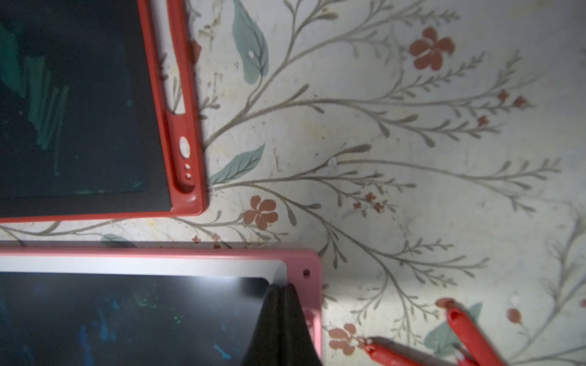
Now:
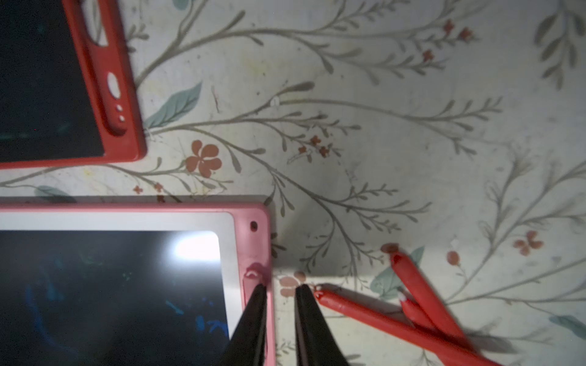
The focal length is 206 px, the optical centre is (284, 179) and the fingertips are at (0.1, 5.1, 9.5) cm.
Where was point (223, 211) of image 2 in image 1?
[277, 259]
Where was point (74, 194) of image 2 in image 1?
[135, 240]
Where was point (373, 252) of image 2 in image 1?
[427, 306]
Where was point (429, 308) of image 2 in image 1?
out of view
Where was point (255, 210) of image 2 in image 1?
[308, 258]
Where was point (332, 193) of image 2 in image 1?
[386, 247]
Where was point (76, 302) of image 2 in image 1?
[127, 342]
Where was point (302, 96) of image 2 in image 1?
[358, 157]
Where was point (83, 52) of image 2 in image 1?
[162, 120]
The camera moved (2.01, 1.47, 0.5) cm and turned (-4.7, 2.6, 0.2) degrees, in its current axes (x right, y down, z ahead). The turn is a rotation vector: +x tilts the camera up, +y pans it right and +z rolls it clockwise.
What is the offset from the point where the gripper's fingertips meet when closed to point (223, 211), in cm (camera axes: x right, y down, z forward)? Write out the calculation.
Same point in image 1: (277, 259)
Lens distortion: small
Without the rotation = (277, 259) rotated by (4.7, -2.6, -0.2) degrees = (268, 240)
Disparity in x = 268 - 223 = 45 px
Pixels from centre = 268 - 284 = -16 px
Depth = (focal length * move right - pixels from centre * move ahead) / disparity = (206 * 2.01 - (-16) * 0.5) / 45 = (414.06 - (-8)) / 45 = 422.06 / 45 = 9.4 cm
Right of the camera = (x - centre x) * depth / focal length = (223 - 284) * 9.4 / 206 = -2.8 cm
Down from the camera = (y - centre y) * depth / focal length = (211 - 179) * 9.4 / 206 = 1.5 cm
From the fingertips = (right, down, depth) - fingertips = (-2.8, 1.5, 9.4) - (0.1, 5.1, 9.5) = (-2.9, -3.6, -0.1) cm
If I closed now, would that point be between the fingertips? no
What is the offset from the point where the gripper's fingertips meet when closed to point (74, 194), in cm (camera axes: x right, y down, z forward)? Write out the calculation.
Same point in image 1: (135, 240)
Lens distortion: small
Without the rotation = (135, 240) rotated by (4.7, -2.6, -0.2) degrees = (124, 224)
Disparity in x = 124 - 74 = 50 px
Pixels from centre = 124 - 284 = -160 px
Depth = (focal length * move right - pixels from centre * move ahead) / disparity = (206 * 2.01 - (-160) * 0.5) / 50 = (414.06 - (-80)) / 50 = 494.06 / 50 = 9.9 cm
Right of the camera = (x - centre x) * depth / focal length = (74 - 284) * 9.9 / 206 = -10.1 cm
Down from the camera = (y - centre y) * depth / focal length = (194 - 179) * 9.9 / 206 = 0.7 cm
From the fingertips = (right, down, depth) - fingertips = (-10.1, 0.7, 9.9) - (0.1, 5.1, 9.5) = (-10.2, -4.4, 0.4) cm
If I closed now, would that point be between the fingertips? no
